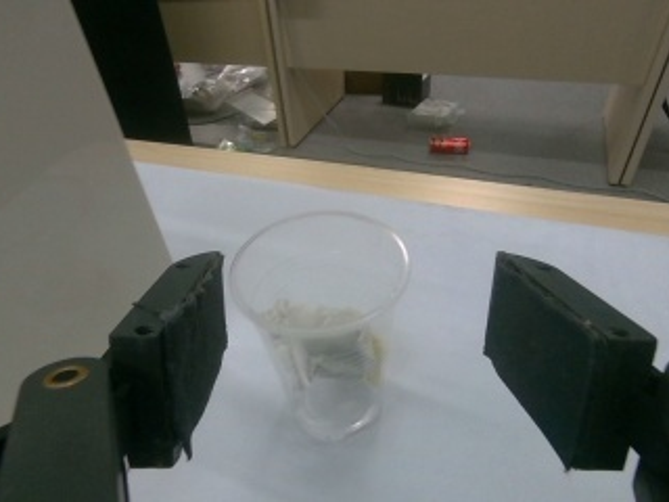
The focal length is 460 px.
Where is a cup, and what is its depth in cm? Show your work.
Position in the image: (320, 266)
Endpoints: (292, 219), (379, 388)
Size in pixels = √((379 - 292)² + (388 - 219)²) = 190 px
Real size ≈ 8.7 cm
Depth = focal length · real size / size in pixels = 460 · 8.7 / 190 = 21.1 cm
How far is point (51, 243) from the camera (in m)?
0.159
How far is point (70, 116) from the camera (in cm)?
15.8
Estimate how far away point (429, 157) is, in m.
1.644
